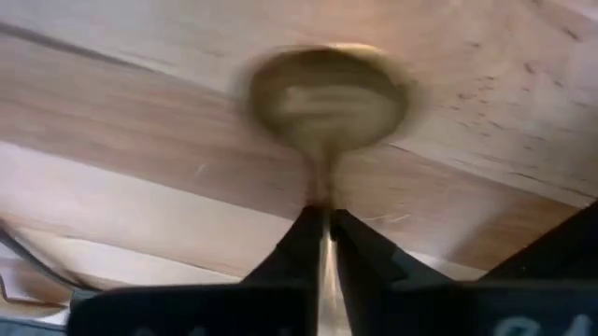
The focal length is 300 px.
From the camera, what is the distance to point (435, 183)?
0.090m

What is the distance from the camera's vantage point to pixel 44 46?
6.9cm

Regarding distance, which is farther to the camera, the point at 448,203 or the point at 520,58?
the point at 448,203

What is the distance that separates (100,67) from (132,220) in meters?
0.060

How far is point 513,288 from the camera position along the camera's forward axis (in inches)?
1.43

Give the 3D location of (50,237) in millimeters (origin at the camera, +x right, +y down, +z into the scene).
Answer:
(-103, 28, 121)

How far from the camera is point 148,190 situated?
0.327 feet

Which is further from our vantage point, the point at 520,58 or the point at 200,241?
the point at 200,241

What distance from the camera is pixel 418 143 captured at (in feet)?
0.264

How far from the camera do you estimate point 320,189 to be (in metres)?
0.095

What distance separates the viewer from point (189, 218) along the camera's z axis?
10.8 centimetres

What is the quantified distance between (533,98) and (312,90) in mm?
52

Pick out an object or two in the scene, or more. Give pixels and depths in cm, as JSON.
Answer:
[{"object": "gold spoon", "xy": [327, 97], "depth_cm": 7.3}]

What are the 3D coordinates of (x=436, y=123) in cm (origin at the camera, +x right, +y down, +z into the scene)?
(3.3, -1.1, 7.6)

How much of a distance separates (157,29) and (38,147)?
60 millimetres

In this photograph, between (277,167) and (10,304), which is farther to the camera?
(10,304)

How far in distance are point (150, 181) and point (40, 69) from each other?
0.131 feet

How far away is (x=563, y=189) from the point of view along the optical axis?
0.088 metres
